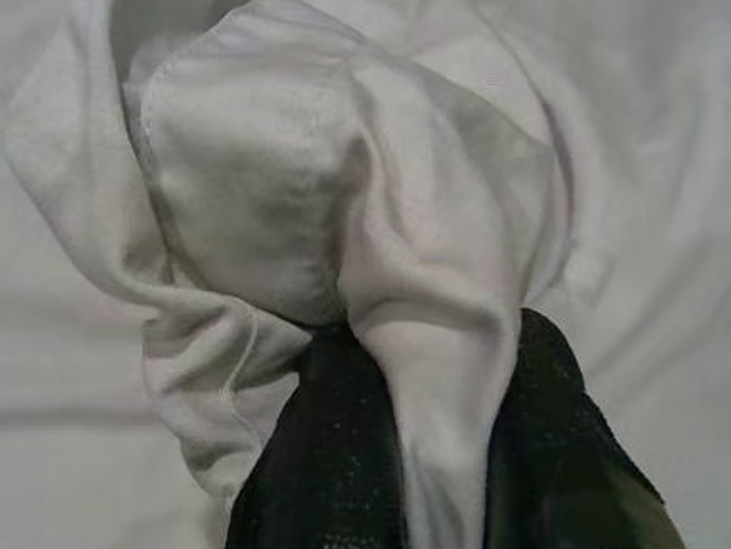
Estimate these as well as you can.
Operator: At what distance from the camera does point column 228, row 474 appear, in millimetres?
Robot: Estimated at 95 millimetres.
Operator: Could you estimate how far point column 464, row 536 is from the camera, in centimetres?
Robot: The camera is 6.0 centimetres from point column 464, row 536.
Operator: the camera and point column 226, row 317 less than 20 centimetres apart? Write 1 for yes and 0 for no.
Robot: 1
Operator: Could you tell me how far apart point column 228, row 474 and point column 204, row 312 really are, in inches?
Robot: roughly 1.1 inches
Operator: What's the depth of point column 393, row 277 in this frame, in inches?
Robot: 2.7 inches from the camera.
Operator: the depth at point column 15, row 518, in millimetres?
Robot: Roughly 186 millimetres.
